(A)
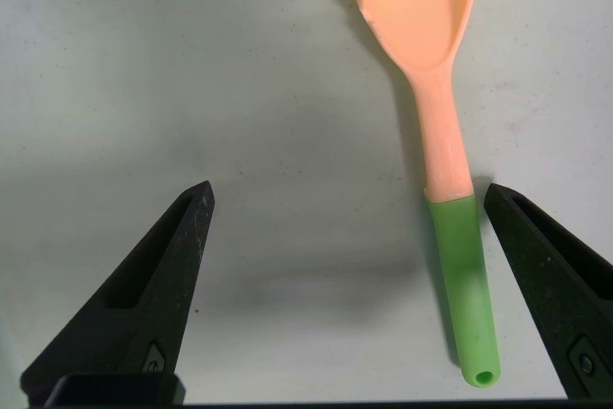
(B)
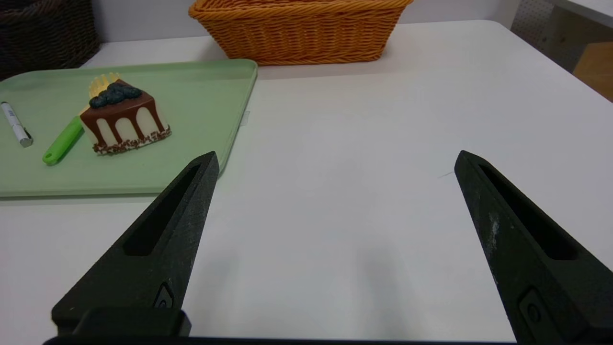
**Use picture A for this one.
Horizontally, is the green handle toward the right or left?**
right

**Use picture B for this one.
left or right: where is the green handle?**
left

